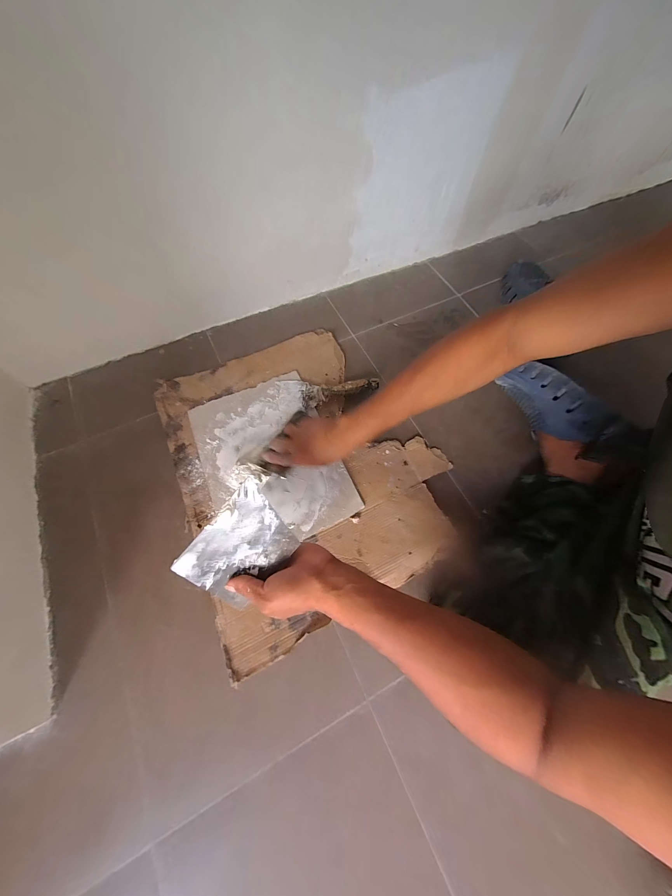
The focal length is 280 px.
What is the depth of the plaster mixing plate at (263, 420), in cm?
52.7
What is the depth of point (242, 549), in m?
0.327
